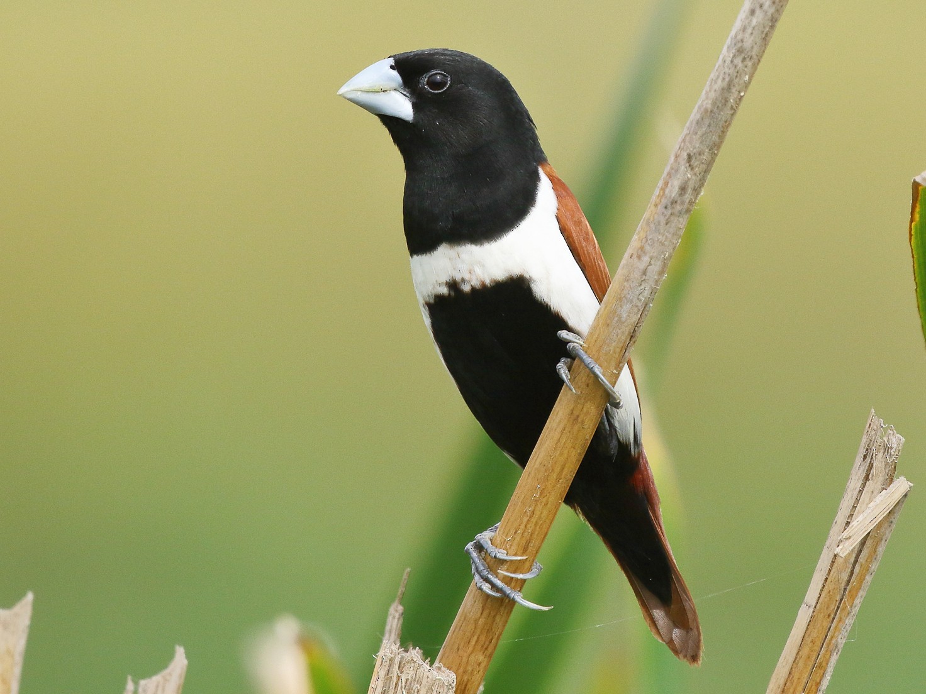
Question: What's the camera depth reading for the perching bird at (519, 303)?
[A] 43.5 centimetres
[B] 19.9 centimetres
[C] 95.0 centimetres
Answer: B

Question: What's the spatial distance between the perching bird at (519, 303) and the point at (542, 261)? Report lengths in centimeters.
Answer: 0.7 centimetres.

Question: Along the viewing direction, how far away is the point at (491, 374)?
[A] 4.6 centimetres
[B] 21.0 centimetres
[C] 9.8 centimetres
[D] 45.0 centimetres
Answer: B

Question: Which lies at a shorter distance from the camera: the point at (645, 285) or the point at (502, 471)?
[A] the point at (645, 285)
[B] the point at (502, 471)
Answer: A

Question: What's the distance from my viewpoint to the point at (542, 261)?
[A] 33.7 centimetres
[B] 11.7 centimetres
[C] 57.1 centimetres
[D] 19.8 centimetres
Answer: D

